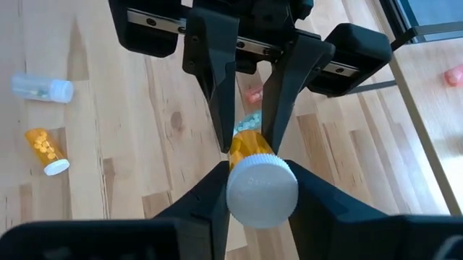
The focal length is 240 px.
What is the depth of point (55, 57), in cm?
35.1
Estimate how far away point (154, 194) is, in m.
0.327
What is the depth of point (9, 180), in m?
0.300
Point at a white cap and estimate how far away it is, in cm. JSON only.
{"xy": [262, 188], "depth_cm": 8.1}
